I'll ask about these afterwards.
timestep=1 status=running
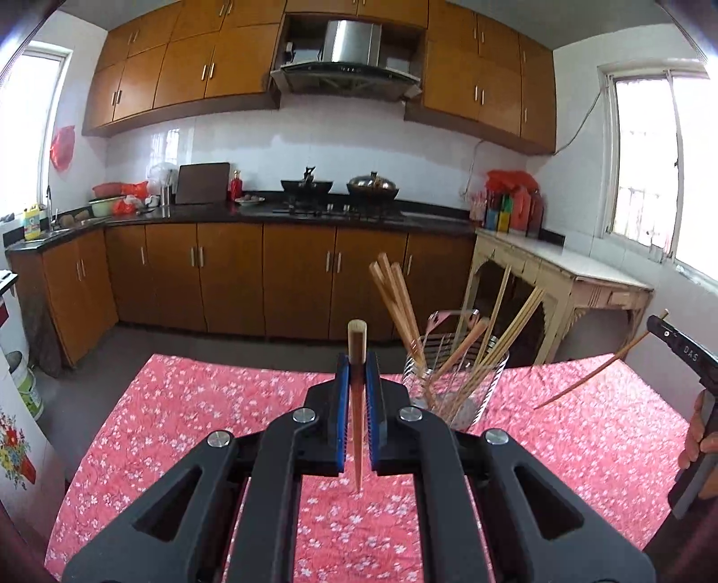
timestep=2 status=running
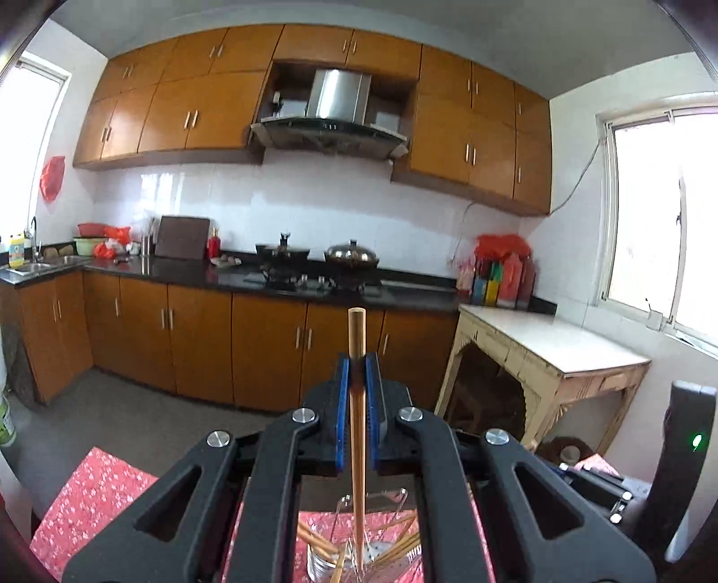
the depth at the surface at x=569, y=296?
Approx. 138.3 centimetres.

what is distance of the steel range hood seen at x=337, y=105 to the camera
Approx. 133.3 centimetres.

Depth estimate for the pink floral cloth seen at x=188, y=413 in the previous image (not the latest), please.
Approx. 32.3 centimetres.

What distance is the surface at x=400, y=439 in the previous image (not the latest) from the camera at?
Approx. 7.1 centimetres.

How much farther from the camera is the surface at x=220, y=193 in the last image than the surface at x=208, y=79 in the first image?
53.9 centimetres.

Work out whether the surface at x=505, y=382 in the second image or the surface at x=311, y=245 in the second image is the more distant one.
The surface at x=311, y=245 in the second image.

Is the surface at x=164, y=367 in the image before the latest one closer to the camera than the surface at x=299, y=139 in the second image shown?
Yes.

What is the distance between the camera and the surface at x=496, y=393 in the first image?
Approx. 44.6 centimetres.

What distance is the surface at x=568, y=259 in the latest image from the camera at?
Approx. 140.4 centimetres.

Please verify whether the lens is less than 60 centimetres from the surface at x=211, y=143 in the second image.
No.

